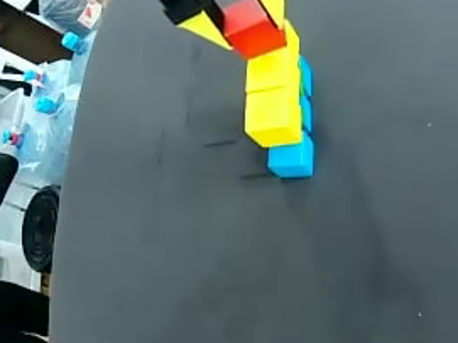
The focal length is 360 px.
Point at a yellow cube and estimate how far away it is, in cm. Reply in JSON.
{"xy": [274, 115], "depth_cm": 22.3}
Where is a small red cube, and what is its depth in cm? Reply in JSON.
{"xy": [250, 31], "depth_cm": 19.6}
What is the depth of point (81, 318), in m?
0.404
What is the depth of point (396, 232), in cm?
25.8
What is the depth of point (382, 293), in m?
0.257
